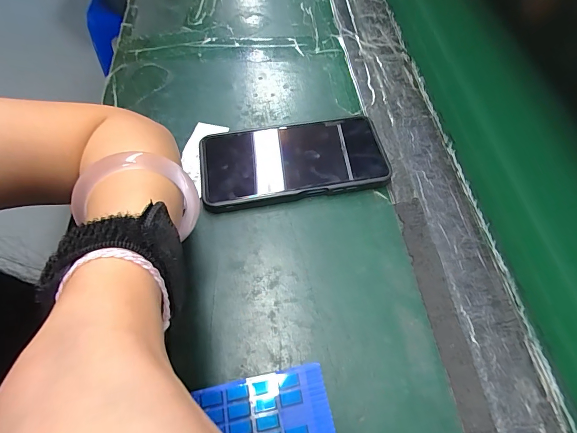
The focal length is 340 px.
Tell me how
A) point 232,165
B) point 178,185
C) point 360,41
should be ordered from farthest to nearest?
point 360,41 → point 232,165 → point 178,185

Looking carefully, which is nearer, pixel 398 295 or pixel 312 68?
pixel 398 295

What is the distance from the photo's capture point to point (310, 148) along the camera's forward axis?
1.051ft

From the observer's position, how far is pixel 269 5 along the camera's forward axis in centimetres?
49.7

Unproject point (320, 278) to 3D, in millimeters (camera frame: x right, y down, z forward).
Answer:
(25, 48, 268)

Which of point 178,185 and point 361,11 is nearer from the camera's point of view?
point 178,185

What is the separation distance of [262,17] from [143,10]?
18.1cm

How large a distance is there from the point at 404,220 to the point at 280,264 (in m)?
0.112

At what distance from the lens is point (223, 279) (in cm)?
27.0

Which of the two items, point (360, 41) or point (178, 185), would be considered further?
point (360, 41)

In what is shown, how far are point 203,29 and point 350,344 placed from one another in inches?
17.27

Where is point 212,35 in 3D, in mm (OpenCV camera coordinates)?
(-101, -242, 447)

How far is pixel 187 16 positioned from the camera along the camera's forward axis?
1.559 feet

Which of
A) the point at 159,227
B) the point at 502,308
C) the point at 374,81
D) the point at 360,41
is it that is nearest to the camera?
the point at 159,227

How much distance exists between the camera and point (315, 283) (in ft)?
0.873

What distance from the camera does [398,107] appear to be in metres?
0.358

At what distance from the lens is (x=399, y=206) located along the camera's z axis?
0.297 metres

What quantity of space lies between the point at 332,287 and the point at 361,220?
0.066 meters

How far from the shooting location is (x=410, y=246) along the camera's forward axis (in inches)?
10.97

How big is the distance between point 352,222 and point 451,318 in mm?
103

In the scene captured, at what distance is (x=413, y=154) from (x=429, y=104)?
0.082 metres

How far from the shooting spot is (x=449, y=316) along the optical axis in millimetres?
251

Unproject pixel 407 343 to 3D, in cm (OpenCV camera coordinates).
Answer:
(8.4, 8.8, 24.3)
